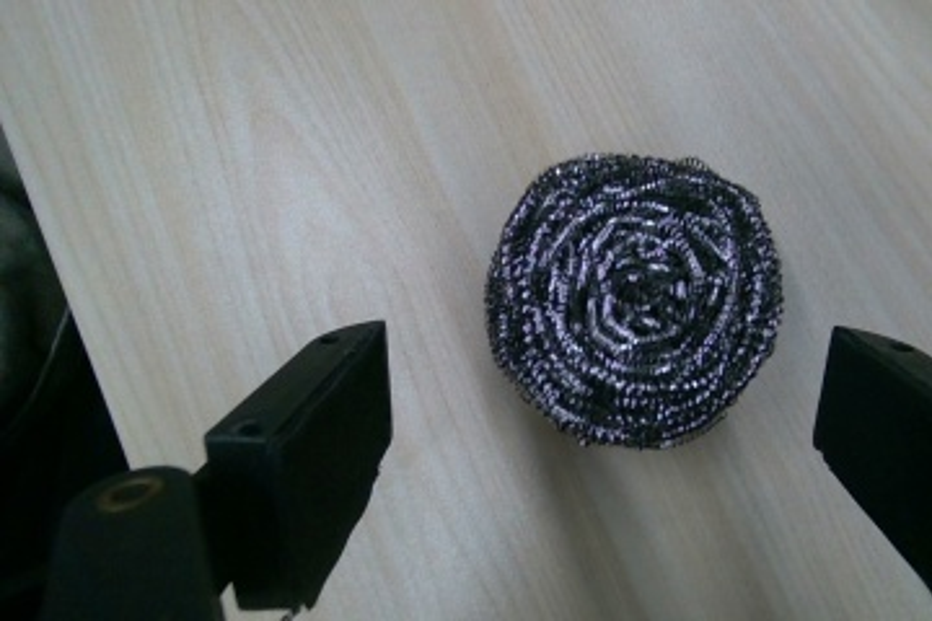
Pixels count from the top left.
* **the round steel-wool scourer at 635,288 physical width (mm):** 55
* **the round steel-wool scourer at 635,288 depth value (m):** 0.101
